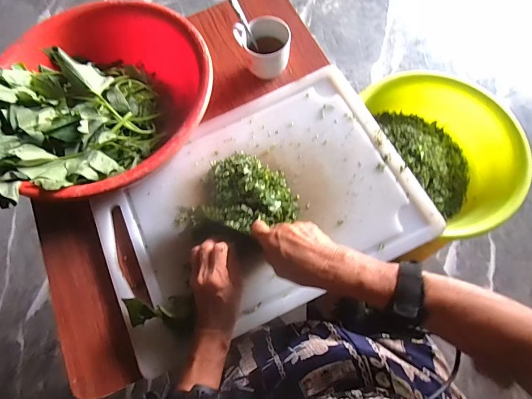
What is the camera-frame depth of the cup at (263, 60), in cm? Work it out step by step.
Opposite edges: (263, 15), (263, 79)
Physical size parallel to the image plane ≈ 11.2 cm
Apparent size = 79 - 15 = 64 px
Focal length ≈ 330 px
Depth = focal length * physical size / apparent size = 330 * 11.2 / 64 = 57.7 cm
